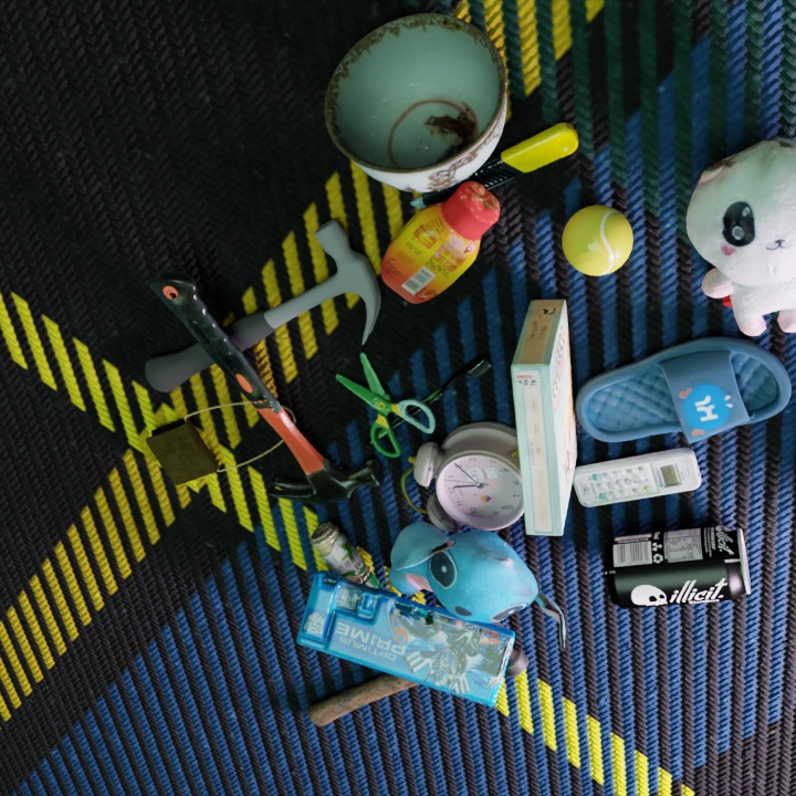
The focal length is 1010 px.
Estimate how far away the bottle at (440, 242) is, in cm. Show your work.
Edges: (486, 187), (397, 294)
Actual size across the view ≈ 13.4 cm
Apparent size = √((486 - 397)² + (294 - 187)²) = 139 px
Distance = focal length · actual size / apparent size = 1010 · 13.4 / 139 = 97.4 cm
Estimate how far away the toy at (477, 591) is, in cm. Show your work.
Edges: (388, 572), (565, 620)
Actual size across the view ≈ 20.6 cm
Apparent size = √((565 - 388)² + (620 - 572)²) = 183 px
Distance = focal length · actual size / apparent size = 1010 · 20.6 / 183 = 113.7 cm
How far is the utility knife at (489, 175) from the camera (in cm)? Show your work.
Edges: (416, 208), (575, 129)
Actual size across the view ≈ 16.8 cm
Apparent size = √((575 - 416)² + (208 - 129)²) = 178 px
Distance = focal length · actual size / apparent size = 1010 · 16.8 / 178 = 95.3 cm
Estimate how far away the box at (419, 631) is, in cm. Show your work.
Edges: (305, 607), (507, 670)
Actual size across the view ≈ 25.5 cm
Apparent size = √((507 - 305)² + (670 - 607)²) = 212 px
Distance = focal length · actual size / apparent size = 1010 · 25.5 / 212 = 121.5 cm
